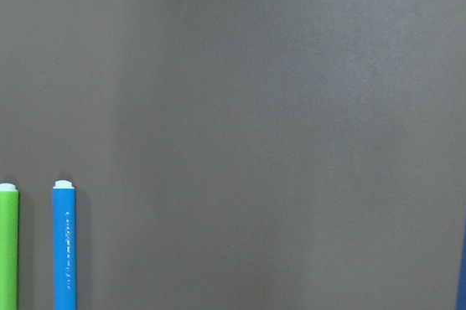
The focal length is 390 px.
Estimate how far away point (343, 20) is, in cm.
27.9
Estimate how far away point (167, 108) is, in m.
0.292
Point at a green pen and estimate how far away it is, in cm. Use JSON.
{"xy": [6, 195], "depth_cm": 29.0}
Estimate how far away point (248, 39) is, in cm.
28.7
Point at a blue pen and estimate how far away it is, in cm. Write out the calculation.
Pixel: (62, 191)
Opposite edges: (53, 273), (74, 272)
Span in pixels = sqrt((74 - 53)**2 + (273 - 272)**2) = 21 px
Physical span ~ 1.5 cm
Distance = focal length * physical span / span in pixels = 390 * 1.5 / 21 = 27.9 cm
